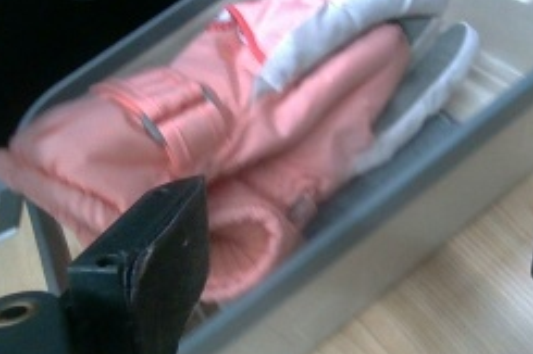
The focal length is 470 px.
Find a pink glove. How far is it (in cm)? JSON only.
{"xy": [196, 116], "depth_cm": 15.9}
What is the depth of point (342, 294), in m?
0.204
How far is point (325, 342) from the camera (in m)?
0.233
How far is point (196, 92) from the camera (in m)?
0.160
